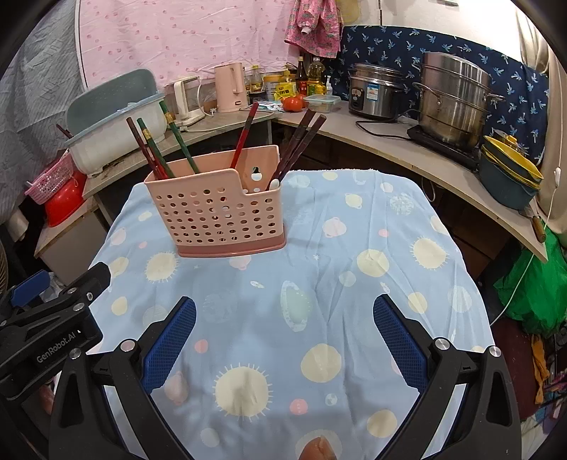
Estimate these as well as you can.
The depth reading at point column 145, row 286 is 30cm.
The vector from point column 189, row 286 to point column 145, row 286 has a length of 8cm.
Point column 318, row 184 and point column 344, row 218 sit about 10cm from each other.
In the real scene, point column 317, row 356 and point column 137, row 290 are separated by 29cm, point to point.
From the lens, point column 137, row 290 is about 29cm away.
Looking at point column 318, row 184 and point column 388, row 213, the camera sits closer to point column 388, row 213.
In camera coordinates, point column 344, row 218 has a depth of 38cm.
